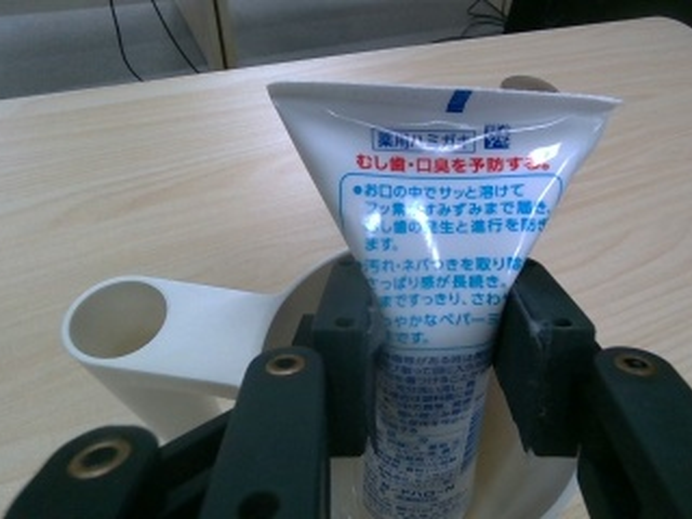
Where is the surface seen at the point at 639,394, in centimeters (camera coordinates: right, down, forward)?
(4.0, 1.9, 6.1)

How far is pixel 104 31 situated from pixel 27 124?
1.484m

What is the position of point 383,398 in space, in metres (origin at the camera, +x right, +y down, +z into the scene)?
(0.008, 0.027, 0.092)

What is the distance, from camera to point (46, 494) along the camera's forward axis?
0.177 feet

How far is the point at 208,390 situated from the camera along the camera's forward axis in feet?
0.332

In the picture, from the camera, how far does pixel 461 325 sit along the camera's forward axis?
0.088 meters

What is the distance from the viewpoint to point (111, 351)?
0.116 meters

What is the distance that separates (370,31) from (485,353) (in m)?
1.750

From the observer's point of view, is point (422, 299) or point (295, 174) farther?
point (295, 174)

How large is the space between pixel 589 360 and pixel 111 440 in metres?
0.070

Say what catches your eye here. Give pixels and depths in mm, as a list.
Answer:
- white toothpaste tube [440, 217]: 86 mm

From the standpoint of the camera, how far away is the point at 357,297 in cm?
8.5

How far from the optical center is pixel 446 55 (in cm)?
36.9

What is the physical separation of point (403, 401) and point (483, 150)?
0.050 metres

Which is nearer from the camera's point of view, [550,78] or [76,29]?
[550,78]

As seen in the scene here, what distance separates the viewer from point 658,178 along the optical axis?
293 millimetres

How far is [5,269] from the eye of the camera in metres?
0.230

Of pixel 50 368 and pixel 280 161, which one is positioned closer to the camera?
pixel 50 368
